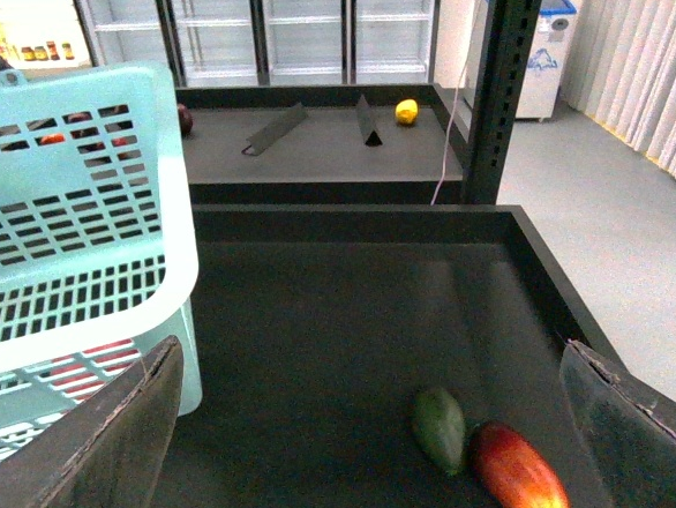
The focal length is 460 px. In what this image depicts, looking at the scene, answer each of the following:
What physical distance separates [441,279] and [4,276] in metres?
0.601

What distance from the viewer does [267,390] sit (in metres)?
0.577

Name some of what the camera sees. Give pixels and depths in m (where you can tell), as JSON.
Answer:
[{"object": "dull green oval fruit", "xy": [440, 428], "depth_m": 0.483}, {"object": "red-yellow fruit", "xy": [519, 475], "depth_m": 0.433}, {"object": "basket", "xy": [79, 234], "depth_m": 0.471}, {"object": "dark tray floor", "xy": [312, 316]}, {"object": "black post", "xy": [500, 75], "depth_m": 0.719}]

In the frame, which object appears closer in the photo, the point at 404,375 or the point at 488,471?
the point at 488,471

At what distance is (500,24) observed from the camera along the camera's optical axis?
699 mm

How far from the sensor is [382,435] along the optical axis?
1.710ft

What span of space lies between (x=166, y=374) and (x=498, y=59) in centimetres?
76.0

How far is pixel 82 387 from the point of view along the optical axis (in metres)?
0.260

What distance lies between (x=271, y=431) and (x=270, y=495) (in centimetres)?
7.5

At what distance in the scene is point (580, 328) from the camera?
0.589m

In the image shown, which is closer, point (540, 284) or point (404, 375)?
point (404, 375)

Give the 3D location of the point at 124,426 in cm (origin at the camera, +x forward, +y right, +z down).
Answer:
(7.5, -3.5, 2.8)

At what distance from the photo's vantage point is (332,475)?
48.4cm

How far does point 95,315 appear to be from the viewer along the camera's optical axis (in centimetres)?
45.3

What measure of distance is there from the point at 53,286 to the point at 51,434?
0.474 meters

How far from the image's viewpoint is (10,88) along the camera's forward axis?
14.49 inches

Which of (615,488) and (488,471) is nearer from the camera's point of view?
(615,488)

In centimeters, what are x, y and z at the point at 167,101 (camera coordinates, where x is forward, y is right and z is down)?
(32.6, -12.2, -11.0)
